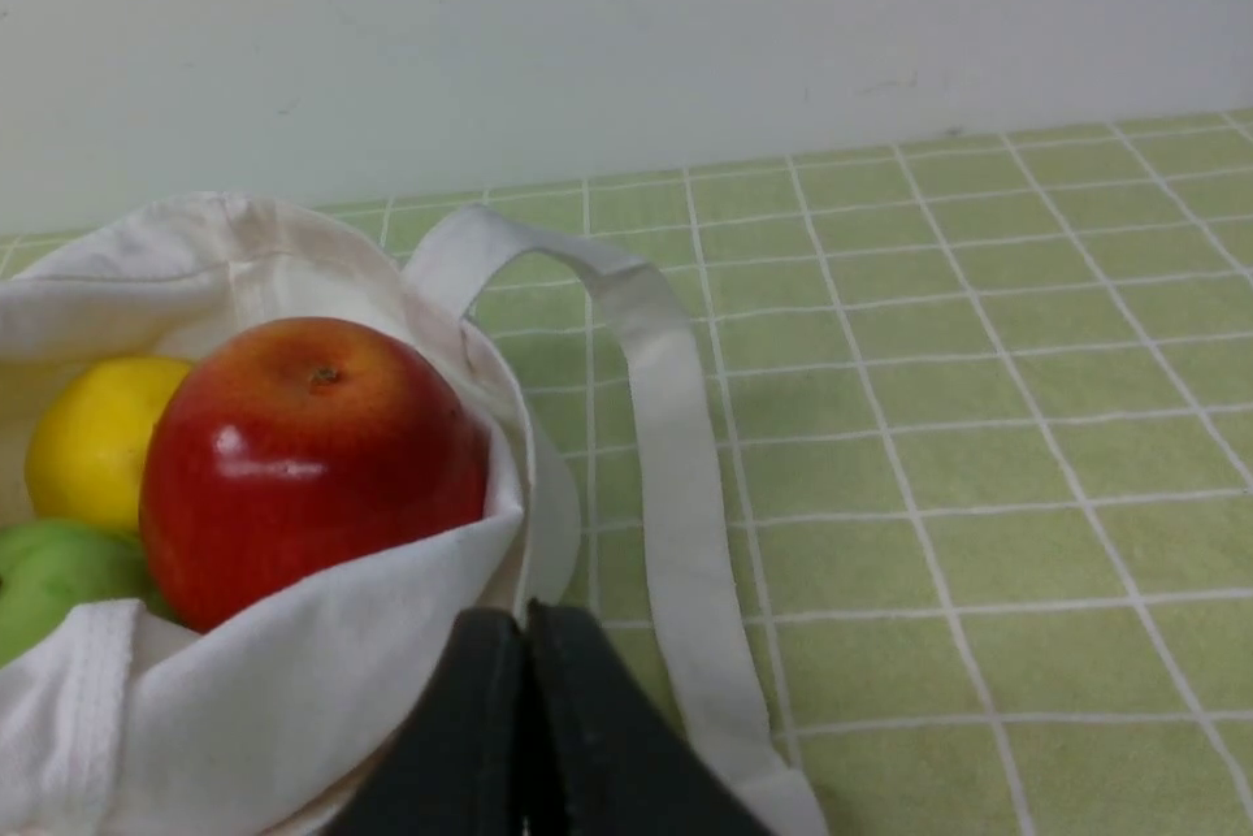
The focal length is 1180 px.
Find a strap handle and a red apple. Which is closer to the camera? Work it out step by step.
Strap handle: pixel (475, 242), depth ≈ 30.4 cm
Red apple: pixel (319, 447), depth ≈ 23.9 cm
Comparison: 23.9 < 30.4
Closer: red apple
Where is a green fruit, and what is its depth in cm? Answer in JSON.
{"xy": [47, 564], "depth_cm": 26.9}
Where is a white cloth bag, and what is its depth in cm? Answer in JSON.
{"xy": [168, 730], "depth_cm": 20.8}
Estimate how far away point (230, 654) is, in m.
0.214
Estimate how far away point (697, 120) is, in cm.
57.6
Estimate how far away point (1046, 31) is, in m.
0.540
